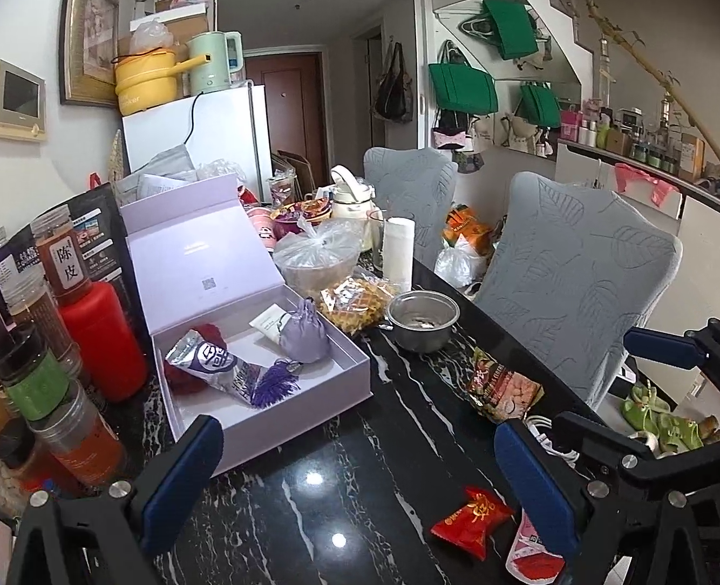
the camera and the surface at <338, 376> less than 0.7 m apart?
Yes.
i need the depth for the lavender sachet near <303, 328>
The camera is separated from the lavender sachet near <303, 328> by 0.395 m.
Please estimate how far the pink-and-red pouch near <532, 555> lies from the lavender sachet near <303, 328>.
The pink-and-red pouch near <532, 555> and the lavender sachet near <303, 328> sit about 0.348 m from each other.
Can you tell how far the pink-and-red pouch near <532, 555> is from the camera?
The camera sees the pink-and-red pouch near <532, 555> at a depth of 0.182 m.
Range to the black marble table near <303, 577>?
In this image, the depth of the black marble table near <303, 577> is roughly 0.193 m.
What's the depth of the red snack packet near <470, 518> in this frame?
From the lens, the red snack packet near <470, 518> is about 0.211 m away.
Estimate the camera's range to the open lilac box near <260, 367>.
Measured from the camera, the open lilac box near <260, 367> is 0.408 m away.
